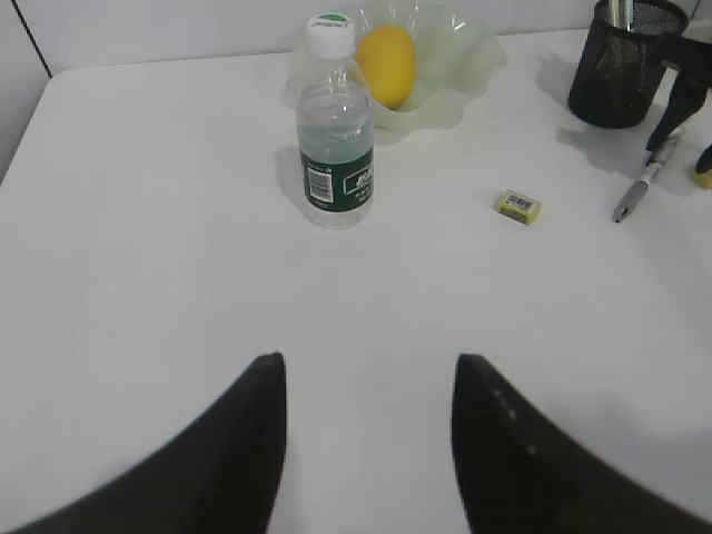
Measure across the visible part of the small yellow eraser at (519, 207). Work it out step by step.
True size ~ 3.5 cm
Edge pixels: (498, 199), (538, 215)
Apparent size = sqrt((538 - 498)**2 + (215 - 199)**2) = 43 px
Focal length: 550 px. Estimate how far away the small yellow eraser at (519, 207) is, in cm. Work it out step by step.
Depth = focal length * true size / apparent size = 550 * 3.5 / 43 = 44.8 cm
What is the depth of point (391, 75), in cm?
53.7
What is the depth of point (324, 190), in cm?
43.8
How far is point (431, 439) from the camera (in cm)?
35.3
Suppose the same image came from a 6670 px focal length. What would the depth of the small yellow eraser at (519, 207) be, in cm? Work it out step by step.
Depth = focal length * true size / apparent size = 6670 * 3.5 / 43 = 542.9 cm
